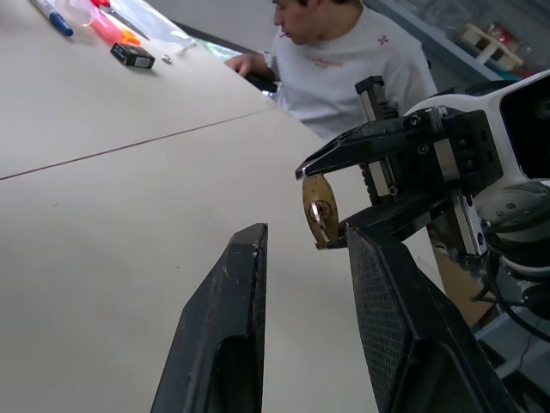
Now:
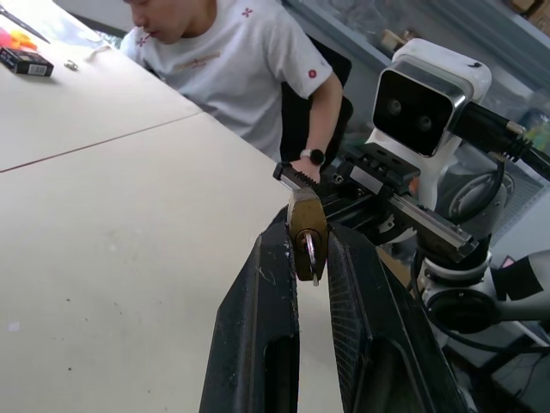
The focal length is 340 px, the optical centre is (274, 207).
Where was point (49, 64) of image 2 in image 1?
[151, 57]
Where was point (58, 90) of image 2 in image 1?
[157, 81]
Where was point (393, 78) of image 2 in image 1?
moved
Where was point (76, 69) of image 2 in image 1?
[170, 62]
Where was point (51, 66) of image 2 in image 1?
[153, 59]
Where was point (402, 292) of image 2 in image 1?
on the gripper
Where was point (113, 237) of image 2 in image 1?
[212, 214]
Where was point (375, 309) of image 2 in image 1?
on the gripper
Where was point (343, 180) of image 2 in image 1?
moved
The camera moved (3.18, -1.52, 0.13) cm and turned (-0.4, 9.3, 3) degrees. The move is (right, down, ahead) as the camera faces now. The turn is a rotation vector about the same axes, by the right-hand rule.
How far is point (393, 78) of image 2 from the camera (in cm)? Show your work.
In image 1: it moved, so can't triangulate
Depth by eye ≈ 16.0 cm
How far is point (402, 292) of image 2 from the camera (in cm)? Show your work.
In image 1: it moves with the camera, so can't triangulate
Depth by eye ≈ 6.9 cm
